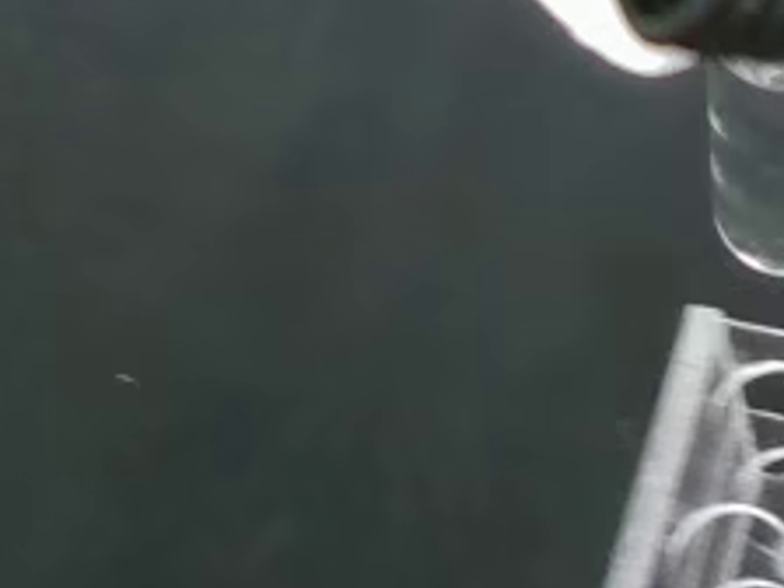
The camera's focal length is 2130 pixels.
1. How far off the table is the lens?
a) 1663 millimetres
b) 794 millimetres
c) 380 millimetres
c
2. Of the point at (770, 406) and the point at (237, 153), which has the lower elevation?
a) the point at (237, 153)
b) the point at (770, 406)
a
